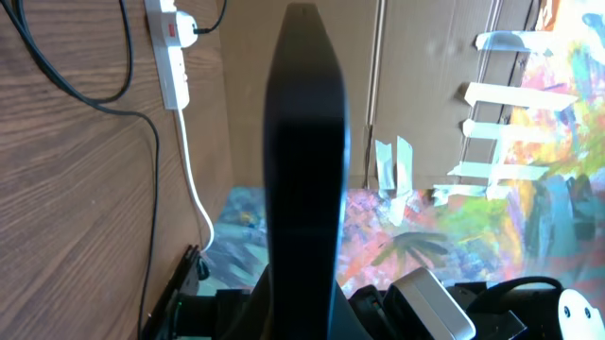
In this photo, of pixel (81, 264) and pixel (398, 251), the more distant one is pixel (398, 251).
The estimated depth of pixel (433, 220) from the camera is 43.0 inches.
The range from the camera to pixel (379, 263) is 46.6 inches.
